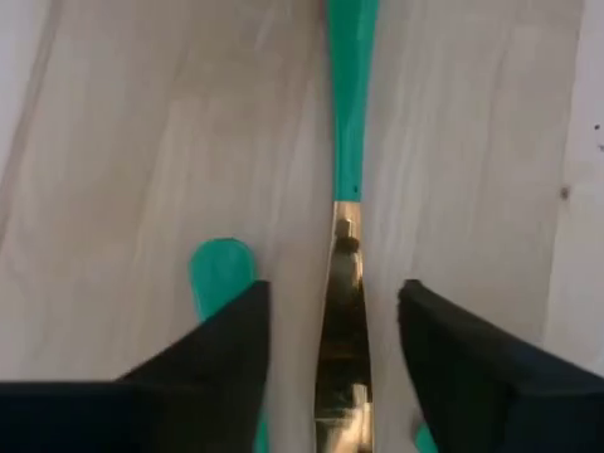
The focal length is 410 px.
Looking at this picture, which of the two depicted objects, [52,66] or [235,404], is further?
[52,66]

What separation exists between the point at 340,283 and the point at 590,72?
0.12 meters

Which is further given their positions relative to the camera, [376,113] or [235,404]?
[376,113]

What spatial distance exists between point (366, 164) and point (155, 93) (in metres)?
0.08

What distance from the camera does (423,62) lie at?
149 mm

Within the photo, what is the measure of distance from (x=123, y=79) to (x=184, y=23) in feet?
0.10

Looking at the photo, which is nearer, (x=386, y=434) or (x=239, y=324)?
(x=239, y=324)

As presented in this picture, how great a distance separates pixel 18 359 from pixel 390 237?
133 mm

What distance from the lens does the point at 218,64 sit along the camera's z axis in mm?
148

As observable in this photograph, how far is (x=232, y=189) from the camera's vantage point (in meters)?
0.14

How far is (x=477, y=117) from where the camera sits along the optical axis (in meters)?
0.15

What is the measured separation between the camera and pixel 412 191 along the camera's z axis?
0.14 m

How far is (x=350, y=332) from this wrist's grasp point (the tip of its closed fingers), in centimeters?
3.0

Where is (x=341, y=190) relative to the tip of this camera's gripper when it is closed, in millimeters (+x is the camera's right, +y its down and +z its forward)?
(6, -32, 32)

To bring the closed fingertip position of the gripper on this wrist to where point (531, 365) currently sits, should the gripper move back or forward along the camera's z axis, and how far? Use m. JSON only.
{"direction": "back", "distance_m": 0.044}

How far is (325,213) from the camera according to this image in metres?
0.14

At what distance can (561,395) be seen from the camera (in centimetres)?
5.4

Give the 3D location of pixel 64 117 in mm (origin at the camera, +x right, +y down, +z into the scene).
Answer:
(-86, -39, 145)

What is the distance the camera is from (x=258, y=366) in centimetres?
9.7

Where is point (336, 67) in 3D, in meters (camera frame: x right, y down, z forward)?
(0.012, -0.056, 0.144)

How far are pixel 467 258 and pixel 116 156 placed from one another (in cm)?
12.8

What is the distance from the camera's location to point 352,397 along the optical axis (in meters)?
0.13

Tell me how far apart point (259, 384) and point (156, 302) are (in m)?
0.05

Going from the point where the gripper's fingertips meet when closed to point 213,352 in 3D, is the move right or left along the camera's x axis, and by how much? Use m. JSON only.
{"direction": "left", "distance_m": 0.023}

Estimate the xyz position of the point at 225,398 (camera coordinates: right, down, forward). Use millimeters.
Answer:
(-13, 28, 67)
